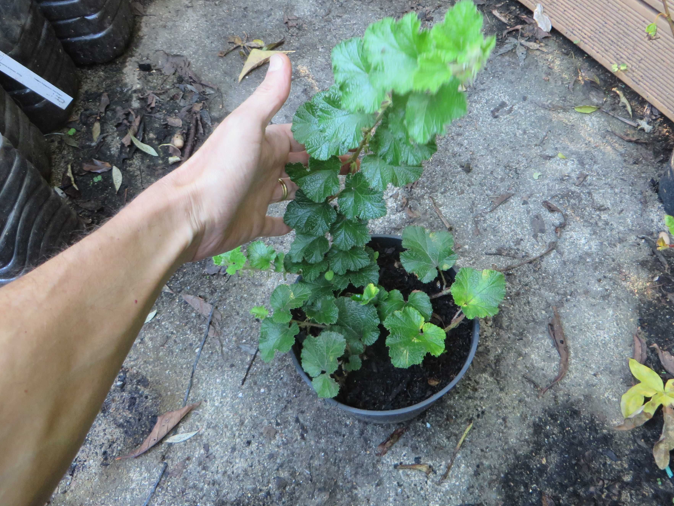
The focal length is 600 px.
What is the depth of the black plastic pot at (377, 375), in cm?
47.5
